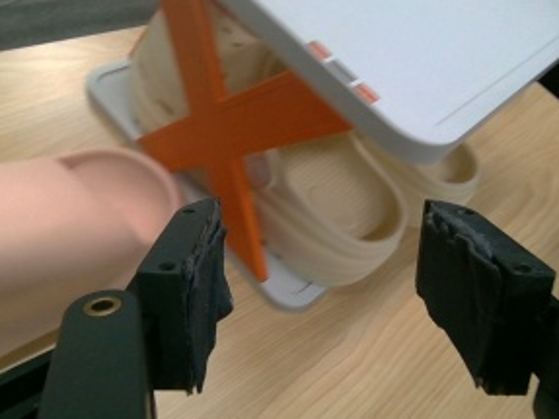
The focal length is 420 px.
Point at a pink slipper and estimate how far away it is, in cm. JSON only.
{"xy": [14, 234], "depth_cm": 19.7}
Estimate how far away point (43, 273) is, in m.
0.209
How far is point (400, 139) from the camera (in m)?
0.156
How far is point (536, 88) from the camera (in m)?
0.571
